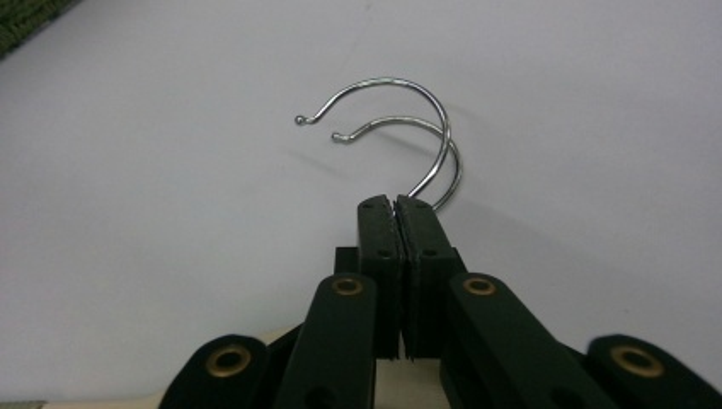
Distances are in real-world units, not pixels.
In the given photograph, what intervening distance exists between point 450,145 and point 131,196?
0.423ft

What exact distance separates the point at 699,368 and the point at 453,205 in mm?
78

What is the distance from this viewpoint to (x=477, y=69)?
15.6 cm

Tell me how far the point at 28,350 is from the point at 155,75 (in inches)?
5.02

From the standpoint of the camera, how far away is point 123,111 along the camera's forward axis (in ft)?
0.57

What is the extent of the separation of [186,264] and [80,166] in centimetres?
7.7

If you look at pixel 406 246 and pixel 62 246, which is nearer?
pixel 406 246

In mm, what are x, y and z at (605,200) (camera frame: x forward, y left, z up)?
(122, -82, 2)

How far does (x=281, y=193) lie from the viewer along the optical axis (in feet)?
0.46

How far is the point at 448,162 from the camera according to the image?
0.450 feet

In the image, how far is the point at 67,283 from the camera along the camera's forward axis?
5.32 inches

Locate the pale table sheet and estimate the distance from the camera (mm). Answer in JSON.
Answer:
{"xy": [595, 103], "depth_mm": 140}

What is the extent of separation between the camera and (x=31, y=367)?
0.12m

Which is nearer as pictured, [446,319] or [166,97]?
[446,319]

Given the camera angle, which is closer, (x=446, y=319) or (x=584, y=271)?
(x=446, y=319)

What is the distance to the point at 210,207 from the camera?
142 mm

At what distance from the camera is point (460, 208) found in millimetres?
128

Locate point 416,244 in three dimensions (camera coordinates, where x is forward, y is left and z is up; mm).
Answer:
(80, -12, -8)
